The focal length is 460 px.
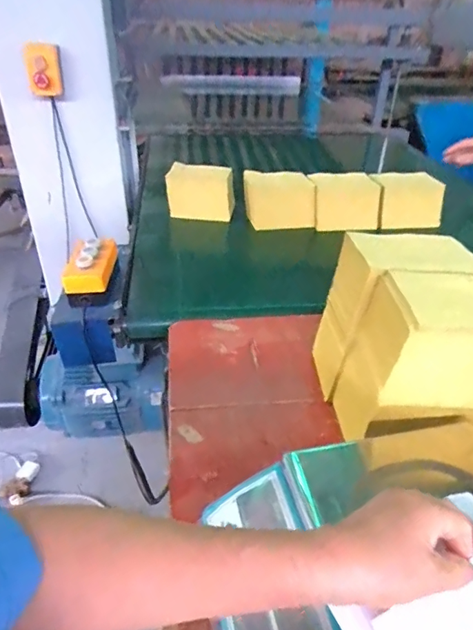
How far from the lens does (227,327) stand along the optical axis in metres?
0.822

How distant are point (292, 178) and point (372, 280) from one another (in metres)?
0.660

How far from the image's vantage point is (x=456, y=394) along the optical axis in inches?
20.32

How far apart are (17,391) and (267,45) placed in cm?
190.3

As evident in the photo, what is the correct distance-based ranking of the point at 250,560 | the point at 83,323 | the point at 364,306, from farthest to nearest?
the point at 83,323 > the point at 364,306 > the point at 250,560

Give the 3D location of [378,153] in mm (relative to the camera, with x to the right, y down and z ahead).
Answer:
(715, -816, 2316)

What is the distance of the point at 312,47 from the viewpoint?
2483mm

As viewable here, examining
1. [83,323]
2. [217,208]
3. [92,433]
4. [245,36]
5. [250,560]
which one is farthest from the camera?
[245,36]

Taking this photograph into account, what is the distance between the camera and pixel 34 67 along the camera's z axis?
111.9 centimetres

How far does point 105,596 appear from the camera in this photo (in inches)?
11.36

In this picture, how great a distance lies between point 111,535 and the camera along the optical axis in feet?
0.997

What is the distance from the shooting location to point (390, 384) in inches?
20.05

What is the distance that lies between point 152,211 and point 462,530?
1061 mm

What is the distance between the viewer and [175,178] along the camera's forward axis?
3.877 ft

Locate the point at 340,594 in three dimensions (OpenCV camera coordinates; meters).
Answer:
(0.066, 0.177, 0.291)

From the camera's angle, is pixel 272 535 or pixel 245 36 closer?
pixel 272 535

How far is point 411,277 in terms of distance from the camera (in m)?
0.562

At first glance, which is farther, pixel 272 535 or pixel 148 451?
pixel 148 451

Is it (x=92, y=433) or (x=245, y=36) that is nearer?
(x=92, y=433)

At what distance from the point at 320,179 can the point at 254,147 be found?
1.129 m

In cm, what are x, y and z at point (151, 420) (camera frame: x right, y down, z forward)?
(-25.6, 31.9, 138.1)

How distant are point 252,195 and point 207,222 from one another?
0.146 metres

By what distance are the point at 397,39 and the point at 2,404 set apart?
7.230ft
